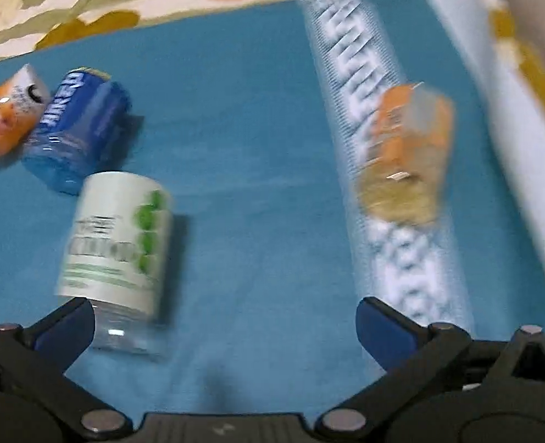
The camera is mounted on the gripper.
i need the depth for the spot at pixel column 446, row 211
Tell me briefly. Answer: From the lens, the spot at pixel column 446, row 211 is about 28.4 cm away.
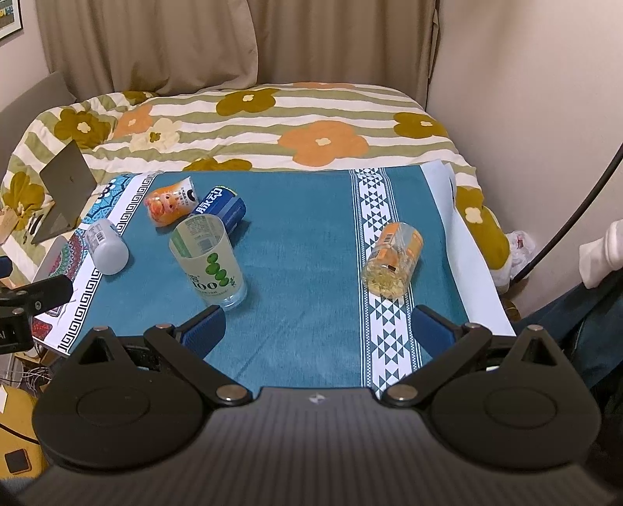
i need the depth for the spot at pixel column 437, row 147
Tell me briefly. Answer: From the lens, the spot at pixel column 437, row 147 is about 84.0 cm away.
